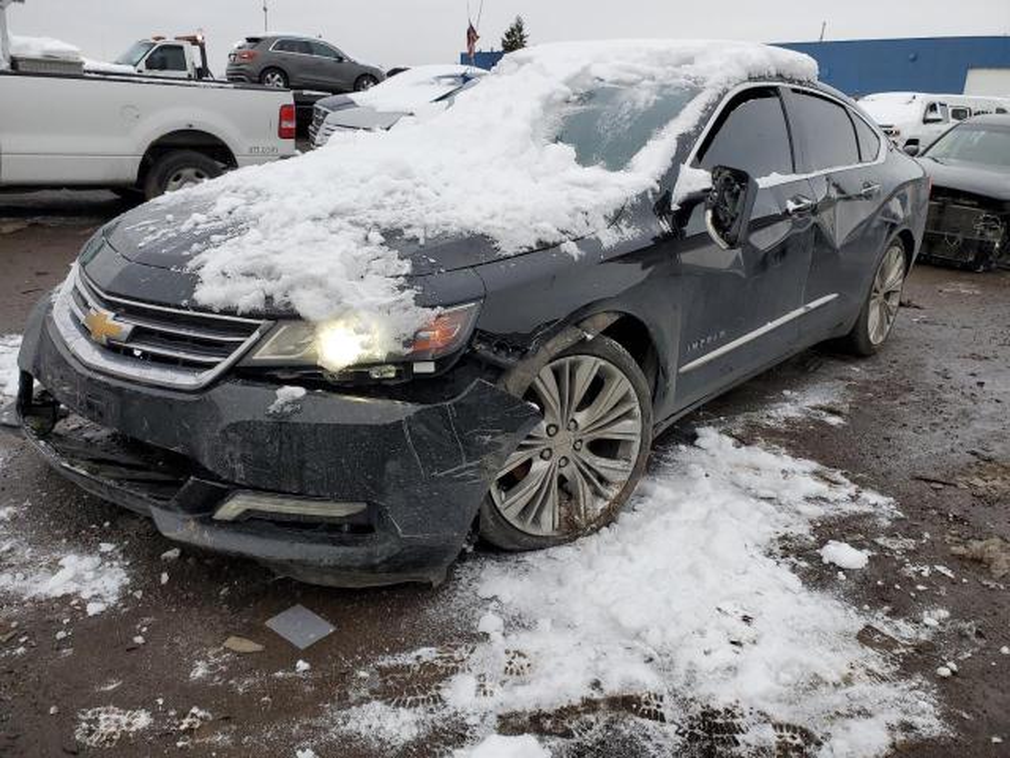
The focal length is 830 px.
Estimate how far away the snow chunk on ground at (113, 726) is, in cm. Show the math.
Endpoints: (76, 725), (151, 725)
True size ≈ 19.4 cm
Size in pixels = 151 - 76 = 75 px
Depth = focal length * true size / size in pixels = 830 * 19.4 / 75 = 214.7 cm
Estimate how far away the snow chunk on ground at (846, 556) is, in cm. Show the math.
Endpoints: (821, 548), (867, 564)
True size ≈ 18.2 cm
Size in pixels = sqrt((867 - 821)^2 + (564 - 548)^2) = 49 px
Depth = focal length * true size / size in pixels = 830 * 18.2 / 49 = 308.3 cm
